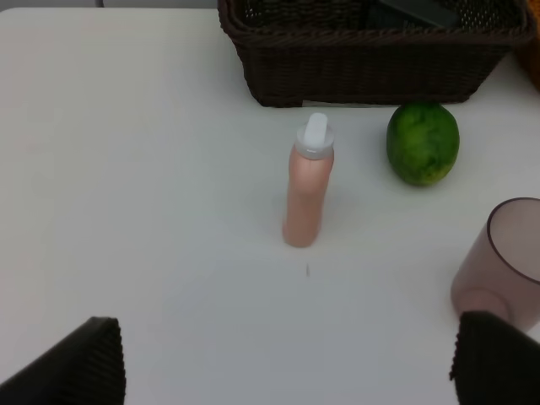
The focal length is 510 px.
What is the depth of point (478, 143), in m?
0.505
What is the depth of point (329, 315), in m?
0.391
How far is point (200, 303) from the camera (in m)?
0.390
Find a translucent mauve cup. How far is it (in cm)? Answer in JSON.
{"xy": [498, 278], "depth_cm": 32.1}
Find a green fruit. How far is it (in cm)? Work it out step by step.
Position in the image: (423, 132)
Opposite edges: (423, 102), (423, 185)
Size in the image = 185 - 102 = 83 px
Actual size ≈ 7.2 cm
Depth = focal length * actual size / size in the image = 510 * 7.2 / 83 = 44.2 cm
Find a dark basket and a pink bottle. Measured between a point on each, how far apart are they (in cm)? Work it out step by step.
Dark basket: at (305, 50), depth ≈ 45.6 cm
Pink bottle: at (312, 153), depth ≈ 34.9 cm
Difference across the image ≈ 10.3 cm
Depth difference = 45.6 - 34.9 = 10.7 cm
Straight-line distance = sqrt(difference across the image^2 + depth difference^2) = sqrt(10.3^2 + 10.7^2) = 14.9 cm
